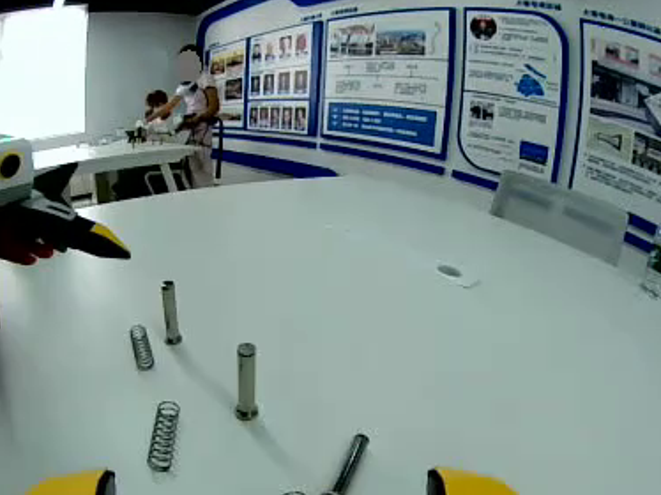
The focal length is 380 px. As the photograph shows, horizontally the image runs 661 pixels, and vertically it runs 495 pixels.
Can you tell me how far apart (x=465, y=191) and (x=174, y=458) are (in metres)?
2.33

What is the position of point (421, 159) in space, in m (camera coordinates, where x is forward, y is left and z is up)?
(2.441, -0.622, 0.597)

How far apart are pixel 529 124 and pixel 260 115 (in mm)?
2585

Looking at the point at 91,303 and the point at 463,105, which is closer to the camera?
the point at 91,303

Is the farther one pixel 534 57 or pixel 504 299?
pixel 534 57

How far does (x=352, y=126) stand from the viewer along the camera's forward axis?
2809 mm

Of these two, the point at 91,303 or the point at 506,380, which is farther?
the point at 91,303

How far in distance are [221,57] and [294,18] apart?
131.8cm

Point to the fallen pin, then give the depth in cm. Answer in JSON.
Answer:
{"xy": [341, 472], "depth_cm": 19.5}

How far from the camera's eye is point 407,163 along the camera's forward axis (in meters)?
2.53

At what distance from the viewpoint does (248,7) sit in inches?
132.68

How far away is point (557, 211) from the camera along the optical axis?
0.92 meters

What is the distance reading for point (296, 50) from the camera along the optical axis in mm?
3048

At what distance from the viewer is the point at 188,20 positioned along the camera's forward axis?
158.69 inches

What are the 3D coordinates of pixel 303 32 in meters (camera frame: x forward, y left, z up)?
(2.938, 0.166, 1.924)

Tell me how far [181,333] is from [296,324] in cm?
11.3

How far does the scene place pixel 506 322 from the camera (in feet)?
1.38

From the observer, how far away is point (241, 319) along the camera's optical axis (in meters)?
0.36
